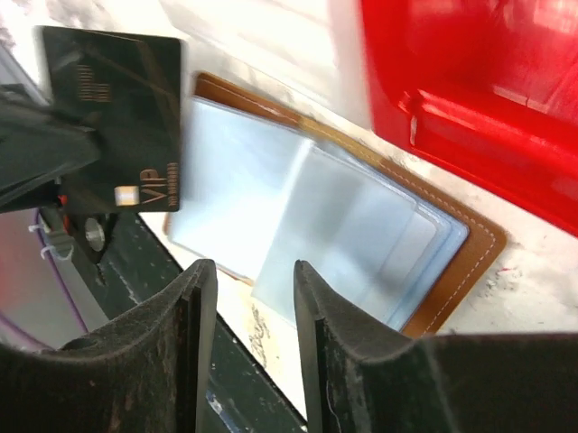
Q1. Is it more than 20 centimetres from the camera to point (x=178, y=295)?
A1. no

